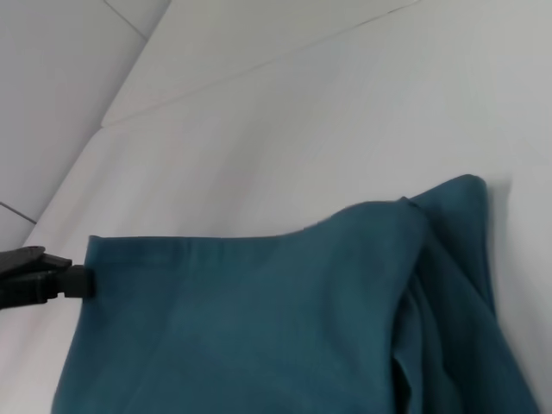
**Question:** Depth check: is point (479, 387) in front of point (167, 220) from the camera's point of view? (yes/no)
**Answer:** yes

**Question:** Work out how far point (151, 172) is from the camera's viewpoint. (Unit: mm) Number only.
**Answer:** 600

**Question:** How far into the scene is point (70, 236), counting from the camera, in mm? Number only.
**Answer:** 671

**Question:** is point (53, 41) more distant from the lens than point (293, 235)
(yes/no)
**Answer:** yes

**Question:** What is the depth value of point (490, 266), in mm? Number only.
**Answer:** 247

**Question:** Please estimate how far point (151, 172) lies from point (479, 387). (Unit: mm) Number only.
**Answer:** 465

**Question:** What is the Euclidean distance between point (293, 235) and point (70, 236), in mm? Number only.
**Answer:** 425

